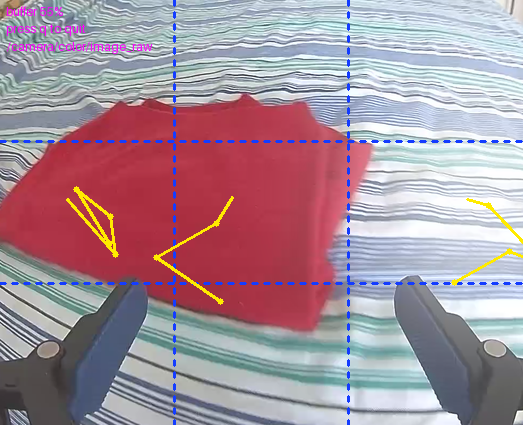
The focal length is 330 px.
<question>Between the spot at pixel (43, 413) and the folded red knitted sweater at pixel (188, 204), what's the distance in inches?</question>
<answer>9.1 in or so.</answer>
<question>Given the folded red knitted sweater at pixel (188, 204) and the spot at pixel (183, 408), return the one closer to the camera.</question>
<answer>The spot at pixel (183, 408), by the look of it.</answer>
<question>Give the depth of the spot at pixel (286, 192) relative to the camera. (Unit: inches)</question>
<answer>The camera is 10.6 in from the spot at pixel (286, 192).</answer>
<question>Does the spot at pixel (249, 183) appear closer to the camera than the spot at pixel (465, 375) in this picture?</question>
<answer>No.</answer>
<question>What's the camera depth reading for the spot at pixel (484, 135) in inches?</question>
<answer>11.7 in, roughly.</answer>
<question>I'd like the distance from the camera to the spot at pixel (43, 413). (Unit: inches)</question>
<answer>About 1.8 in.</answer>
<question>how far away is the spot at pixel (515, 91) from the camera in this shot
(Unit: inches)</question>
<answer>Approximately 14.3 in.</answer>
